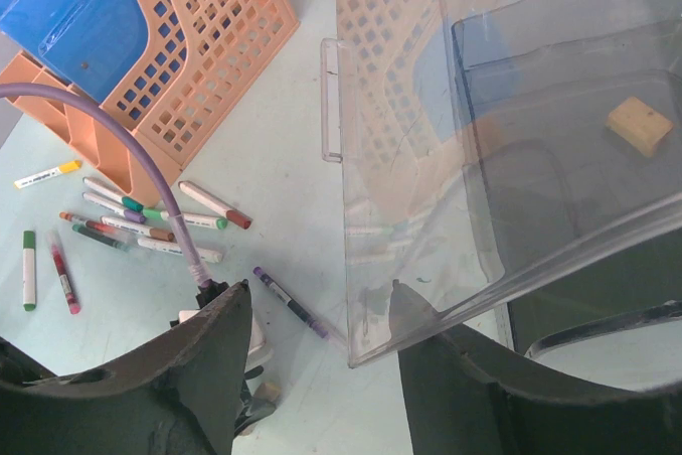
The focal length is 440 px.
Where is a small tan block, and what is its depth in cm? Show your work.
Location: (638, 123)
Edges: (616, 108), (661, 140)
Apparent size = √((661 - 616)² + (140 - 108)²) = 55 px
Physical size ≈ 3.5 cm
Depth = focal length · physical size / apparent size = 440 · 3.5 / 55 = 28.0 cm
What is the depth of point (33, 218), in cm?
63.0
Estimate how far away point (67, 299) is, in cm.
54.4
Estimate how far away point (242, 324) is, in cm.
13.4
